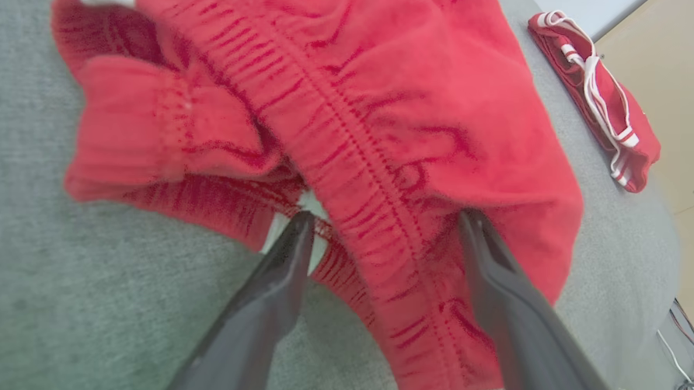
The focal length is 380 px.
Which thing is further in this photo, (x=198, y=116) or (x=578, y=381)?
(x=198, y=116)

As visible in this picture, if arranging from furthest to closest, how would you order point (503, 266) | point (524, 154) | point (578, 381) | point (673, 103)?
point (673, 103)
point (524, 154)
point (503, 266)
point (578, 381)

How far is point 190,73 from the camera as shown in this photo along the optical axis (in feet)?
0.314

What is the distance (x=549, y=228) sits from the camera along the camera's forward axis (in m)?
0.105

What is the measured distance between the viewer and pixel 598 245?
0.849ft

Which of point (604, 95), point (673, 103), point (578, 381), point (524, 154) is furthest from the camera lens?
point (673, 103)

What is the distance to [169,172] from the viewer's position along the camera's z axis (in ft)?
0.294

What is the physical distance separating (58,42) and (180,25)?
1.85 inches

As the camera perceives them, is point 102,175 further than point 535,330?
Yes

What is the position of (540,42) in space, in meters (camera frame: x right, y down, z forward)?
(0.196, -0.155, 0.365)

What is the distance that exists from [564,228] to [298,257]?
0.080 m

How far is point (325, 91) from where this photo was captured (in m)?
0.096

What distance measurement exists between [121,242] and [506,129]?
110mm

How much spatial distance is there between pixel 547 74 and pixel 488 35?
271 millimetres

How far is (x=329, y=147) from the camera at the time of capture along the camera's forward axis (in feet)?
0.316

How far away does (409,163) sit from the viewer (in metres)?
0.099

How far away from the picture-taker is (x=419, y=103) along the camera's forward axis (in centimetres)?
9.7

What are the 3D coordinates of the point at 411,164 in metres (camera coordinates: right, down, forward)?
(0.017, -0.008, 0.099)

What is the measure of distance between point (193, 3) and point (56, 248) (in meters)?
0.070

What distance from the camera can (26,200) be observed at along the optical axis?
3.88 inches

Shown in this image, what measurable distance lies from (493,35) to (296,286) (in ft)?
0.340

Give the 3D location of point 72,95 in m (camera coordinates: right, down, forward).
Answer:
(-0.080, -0.029, 0.116)

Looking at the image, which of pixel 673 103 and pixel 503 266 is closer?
pixel 503 266
